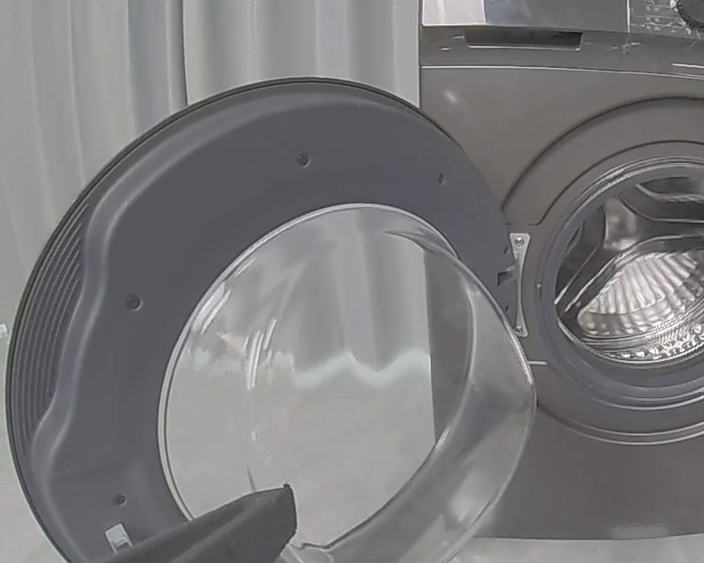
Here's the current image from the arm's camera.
the point at x=192, y=319 range from camera (centimetres):
28.7
the point at x=541, y=35 range from camera (centimetres):
41.7
the point at x=617, y=98 range from camera (centimetres):
41.1
the point at x=670, y=3 range from camera (centimetres):
35.2
the point at x=236, y=386 range from camera (centimetres):
31.5
the point at x=579, y=55 range from camera (centimetres):
40.8
the point at x=366, y=232 depth estimate (centimetres):
35.4
